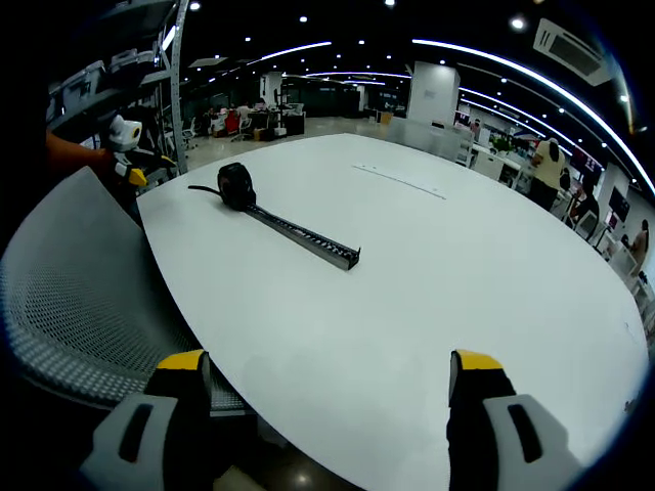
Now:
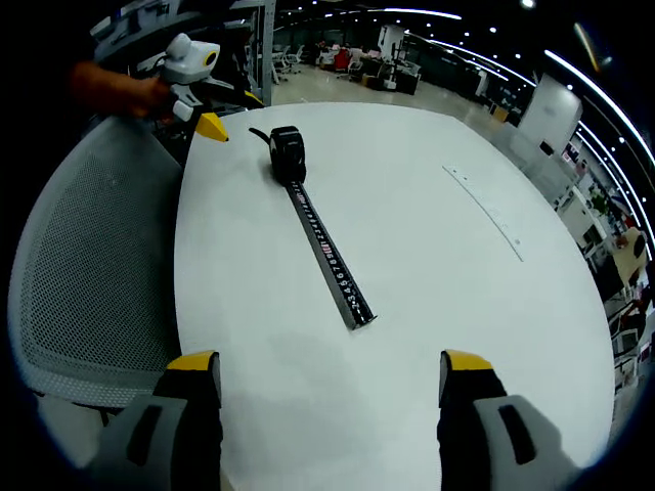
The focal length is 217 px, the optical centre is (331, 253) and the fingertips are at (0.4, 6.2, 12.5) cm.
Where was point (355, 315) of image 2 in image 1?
[344, 258]
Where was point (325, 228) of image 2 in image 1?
[291, 222]
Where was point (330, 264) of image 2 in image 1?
[306, 238]
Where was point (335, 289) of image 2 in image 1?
[318, 251]
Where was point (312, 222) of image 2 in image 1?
[278, 222]
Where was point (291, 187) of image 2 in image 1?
[249, 209]
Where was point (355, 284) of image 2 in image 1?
[334, 242]
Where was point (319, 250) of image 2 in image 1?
[292, 235]
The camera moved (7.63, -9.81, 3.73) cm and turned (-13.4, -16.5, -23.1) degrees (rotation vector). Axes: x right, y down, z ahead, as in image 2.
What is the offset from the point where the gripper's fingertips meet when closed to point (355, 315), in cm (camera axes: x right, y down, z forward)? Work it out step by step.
Same point in image 1: (344, 258)
Lens distortion: small
Without the rotation = (344, 258) rotated by (13.4, 16.5, 23.1) degrees = (416, 225)
Parallax in y = 225 − 315 = -90 px
Pixels from centre = 225 − 253 = -28 px
Depth = (focal length × move down − pixels from centre × move ahead) ÷ parallax = (217 × (-9.81) − (-28) × 3.73) ÷ (-90) = (-2128.77 − (-104.44)) ÷ (-90) = -2024.33 ÷ (-90) = 22.5 cm
Right of the camera ≈ 2.6 cm
Down from the camera ≈ 6.7 cm
From the fingertips = (right, down, depth) − fingertips = (2.6, 6.7, 22.5) − (0.4, 6.2, 12.5) = (2.2, 0.5, 10.0) cm
Between the fingers? no
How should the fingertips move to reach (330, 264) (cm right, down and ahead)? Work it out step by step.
Same point in image 1: (306, 238)
Lens distortion: small
Without the rotation = (306, 238) rotated by (13.4, 16.5, 23.1) degrees = (387, 189)
Parallax in y = 189 − 264 = -75 px
Pixels from centre = 189 − 253 = -64 px
Depth = (focal length × move down − pixels from centre × move ahead) ÷ parallax = (217 × (-9.81) − (-64) × 3.73) ÷ (-75) = (-2128.77 − (-238.72)) ÷ (-75) = -1890.05 ÷ (-75) = 25.2 cm
Right of the camera = (x − centre x) × depth ÷ focal length = (330 − 331) × 25.2 ÷ 217 = -0.1 cm
Down from the camera = (y − centre y) × depth ÷ focal length = (264 − 253) × 25.2 ÷ 217 = 1.3 cm
From the fingertips = (right, down, depth) − fingertips = (-0.1, 1.3, 25.2) − (0.4, 6.2, 12.5) = (-0.5, -4.9, 12.7) cm
Between the fingers? no
